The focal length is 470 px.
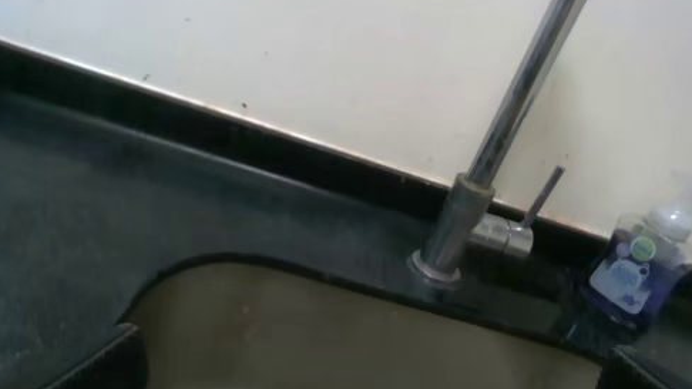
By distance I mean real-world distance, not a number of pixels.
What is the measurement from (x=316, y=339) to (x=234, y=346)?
0.222 ft

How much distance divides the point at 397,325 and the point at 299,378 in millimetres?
100

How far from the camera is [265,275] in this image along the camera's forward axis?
14.81 inches

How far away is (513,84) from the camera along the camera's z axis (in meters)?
0.360

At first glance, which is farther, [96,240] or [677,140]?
[677,140]

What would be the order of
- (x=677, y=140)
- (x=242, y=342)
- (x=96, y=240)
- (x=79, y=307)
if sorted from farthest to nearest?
(x=677, y=140)
(x=242, y=342)
(x=96, y=240)
(x=79, y=307)

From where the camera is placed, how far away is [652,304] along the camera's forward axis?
42.6 cm

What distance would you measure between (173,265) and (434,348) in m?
0.226

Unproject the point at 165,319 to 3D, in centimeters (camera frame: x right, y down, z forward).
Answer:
(-12.8, 9.0, 33.9)

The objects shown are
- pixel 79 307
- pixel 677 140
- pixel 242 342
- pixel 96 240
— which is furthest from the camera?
pixel 677 140

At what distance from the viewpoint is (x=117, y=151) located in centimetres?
44.1

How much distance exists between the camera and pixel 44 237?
0.326 meters

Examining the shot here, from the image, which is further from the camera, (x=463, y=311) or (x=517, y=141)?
(x=517, y=141)

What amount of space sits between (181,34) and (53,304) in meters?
0.270

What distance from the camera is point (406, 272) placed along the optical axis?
41.1 centimetres

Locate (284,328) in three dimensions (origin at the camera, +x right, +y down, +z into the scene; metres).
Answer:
(-0.051, 0.112, 0.393)

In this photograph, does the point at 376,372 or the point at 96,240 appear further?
the point at 376,372

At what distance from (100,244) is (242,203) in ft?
0.416

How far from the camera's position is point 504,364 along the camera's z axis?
0.404 m

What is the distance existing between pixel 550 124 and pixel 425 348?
0.256 m

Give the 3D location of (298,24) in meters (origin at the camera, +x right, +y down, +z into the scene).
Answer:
(-0.043, -0.157, 0.436)

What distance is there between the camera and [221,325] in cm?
37.4

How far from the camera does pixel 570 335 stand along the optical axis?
405mm
